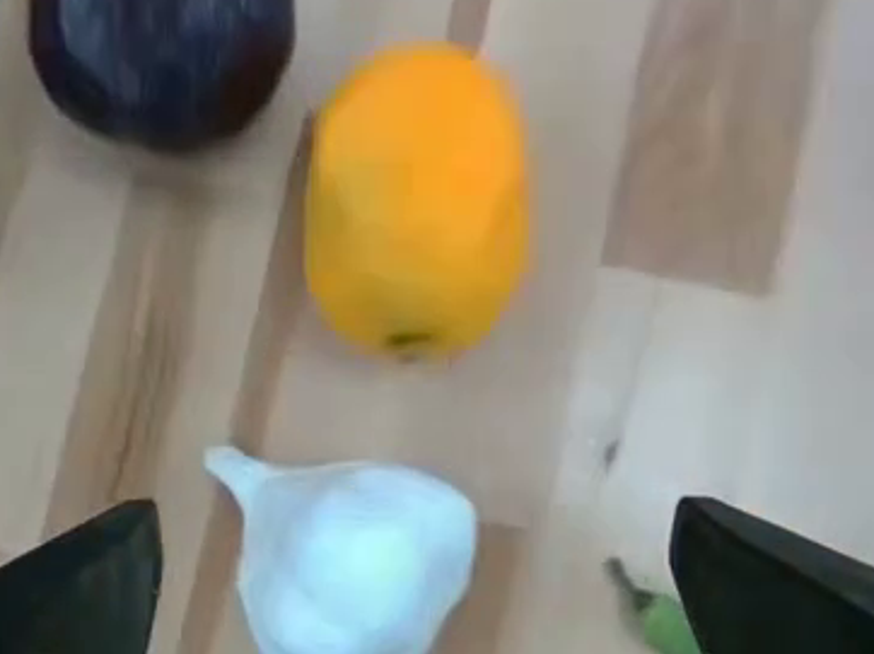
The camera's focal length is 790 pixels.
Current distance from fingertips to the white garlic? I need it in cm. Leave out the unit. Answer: 4.7
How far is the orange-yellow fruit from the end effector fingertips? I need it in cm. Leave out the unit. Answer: 8.5
